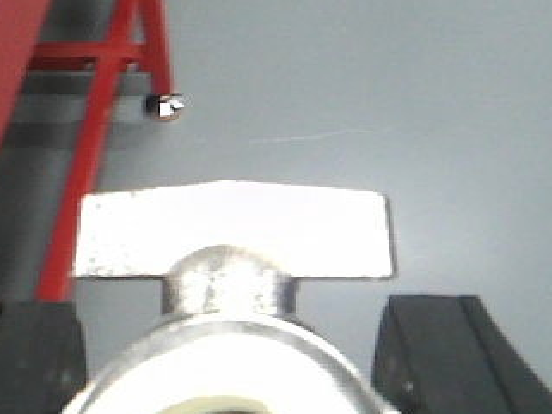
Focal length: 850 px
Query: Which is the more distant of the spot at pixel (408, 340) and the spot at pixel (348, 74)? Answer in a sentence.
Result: The spot at pixel (348, 74), it's more distant.
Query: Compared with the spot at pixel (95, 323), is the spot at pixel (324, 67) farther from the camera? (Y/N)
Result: Y
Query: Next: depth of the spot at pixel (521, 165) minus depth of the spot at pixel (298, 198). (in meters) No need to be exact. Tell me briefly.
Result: 1.3 m.
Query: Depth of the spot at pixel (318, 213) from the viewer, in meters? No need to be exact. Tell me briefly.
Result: 0.2 m.
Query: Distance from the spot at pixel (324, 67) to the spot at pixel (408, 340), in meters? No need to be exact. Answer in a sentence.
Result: They're about 1.6 m apart.
